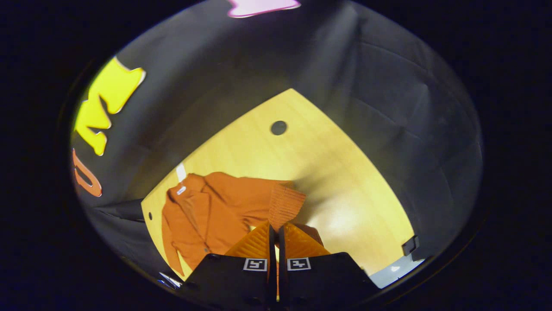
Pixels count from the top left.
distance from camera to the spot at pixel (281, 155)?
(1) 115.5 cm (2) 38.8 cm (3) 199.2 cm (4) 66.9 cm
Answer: 2
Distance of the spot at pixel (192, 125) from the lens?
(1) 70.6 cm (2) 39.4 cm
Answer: 2
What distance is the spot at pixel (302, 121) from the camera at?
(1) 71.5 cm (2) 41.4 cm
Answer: 2
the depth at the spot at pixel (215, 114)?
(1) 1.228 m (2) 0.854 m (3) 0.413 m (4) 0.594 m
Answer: 3
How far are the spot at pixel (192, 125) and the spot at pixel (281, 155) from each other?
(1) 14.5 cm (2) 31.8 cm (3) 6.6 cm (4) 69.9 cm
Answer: 2
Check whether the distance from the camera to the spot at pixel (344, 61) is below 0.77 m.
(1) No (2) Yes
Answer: 2
